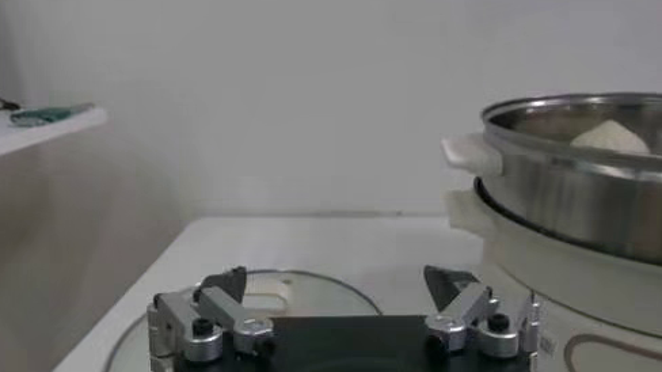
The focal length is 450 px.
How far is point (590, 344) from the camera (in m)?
0.322
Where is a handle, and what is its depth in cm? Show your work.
Position in the image: (470, 155)
Endpoints: (444, 154), (501, 154)
Size in pixels = 501 − 444 = 57 px
Real size ≈ 4.8 cm
Distance from the camera = focal length × real size ÷ size in pixels = 450 × 4.8 ÷ 57 = 37.9 cm
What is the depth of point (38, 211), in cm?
83.8
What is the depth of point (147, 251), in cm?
83.7
